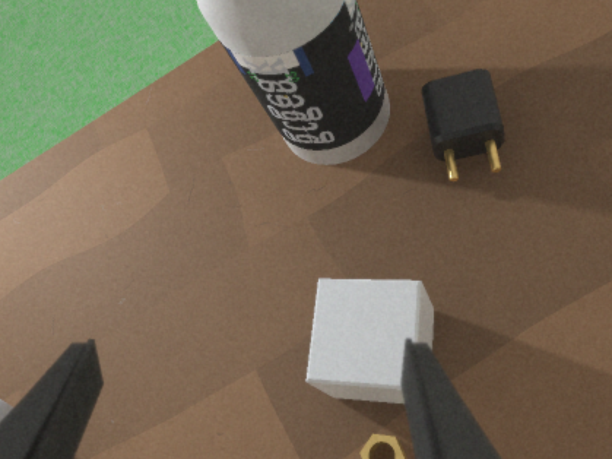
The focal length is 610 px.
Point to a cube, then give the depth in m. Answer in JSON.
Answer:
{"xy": [365, 336], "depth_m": 0.232}

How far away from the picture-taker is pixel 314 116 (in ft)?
0.91

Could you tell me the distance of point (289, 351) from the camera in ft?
0.93

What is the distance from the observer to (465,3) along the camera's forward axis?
33.2cm

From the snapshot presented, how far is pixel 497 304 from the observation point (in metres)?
0.26

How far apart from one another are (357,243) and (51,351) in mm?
174

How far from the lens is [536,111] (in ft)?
0.96

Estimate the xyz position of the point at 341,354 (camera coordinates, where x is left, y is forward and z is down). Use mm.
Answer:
(-13, 232, 48)

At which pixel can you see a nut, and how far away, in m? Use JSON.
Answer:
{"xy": [368, 456], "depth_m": 0.246}

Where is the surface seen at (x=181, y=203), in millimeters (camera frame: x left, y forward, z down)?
(69, 338, -14)

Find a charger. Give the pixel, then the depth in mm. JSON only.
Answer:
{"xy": [463, 119], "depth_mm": 277}

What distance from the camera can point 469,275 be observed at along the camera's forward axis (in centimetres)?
27.2

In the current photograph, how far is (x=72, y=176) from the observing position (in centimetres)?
37.3

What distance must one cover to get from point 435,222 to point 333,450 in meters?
0.11

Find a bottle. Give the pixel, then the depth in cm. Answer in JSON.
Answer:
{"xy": [301, 54], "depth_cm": 24.2}

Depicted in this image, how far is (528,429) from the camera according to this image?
0.24 meters
